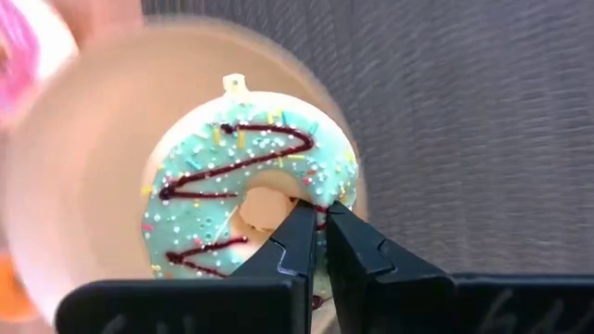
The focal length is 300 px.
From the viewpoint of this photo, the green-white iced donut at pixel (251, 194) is 0.107 meters away.
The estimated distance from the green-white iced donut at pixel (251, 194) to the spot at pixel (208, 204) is 0.015 meters.
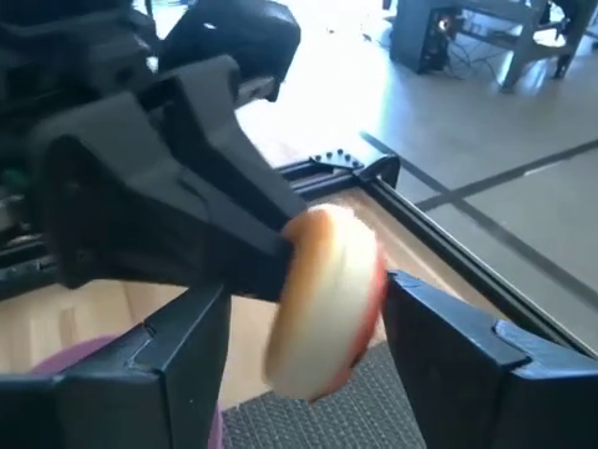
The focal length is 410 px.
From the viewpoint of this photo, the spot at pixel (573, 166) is 2.348 meters away.
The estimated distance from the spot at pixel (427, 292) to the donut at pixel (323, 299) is 0.024 meters.
